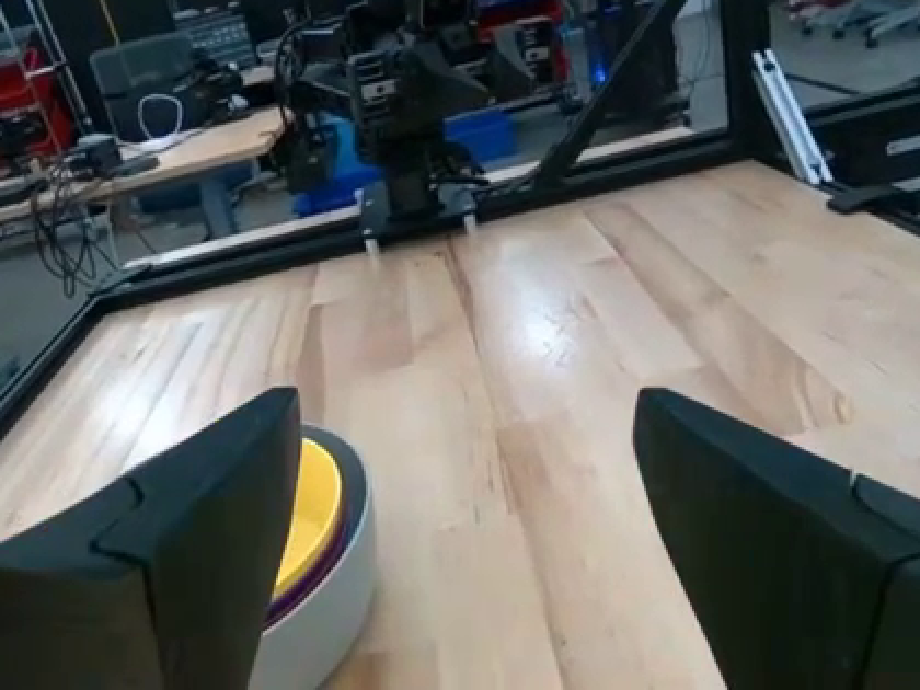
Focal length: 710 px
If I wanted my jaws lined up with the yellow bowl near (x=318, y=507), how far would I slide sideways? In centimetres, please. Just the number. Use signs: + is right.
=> -4.8
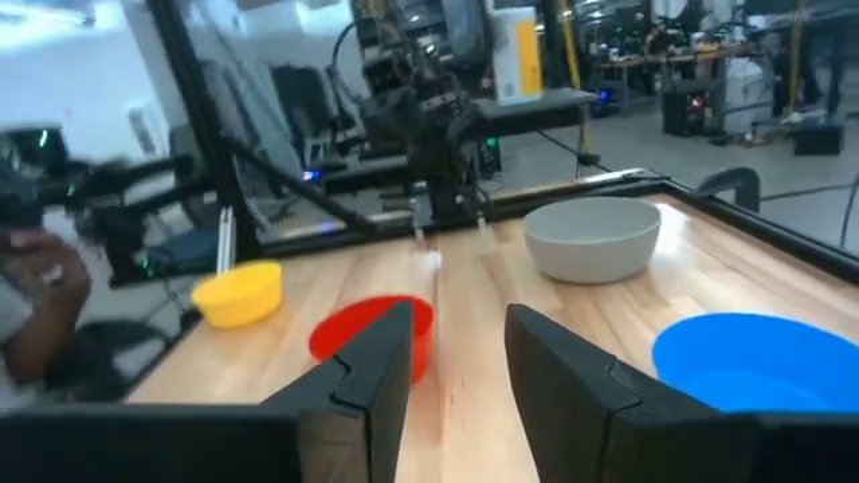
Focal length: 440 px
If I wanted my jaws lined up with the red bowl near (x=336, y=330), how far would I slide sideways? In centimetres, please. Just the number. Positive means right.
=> -10.5
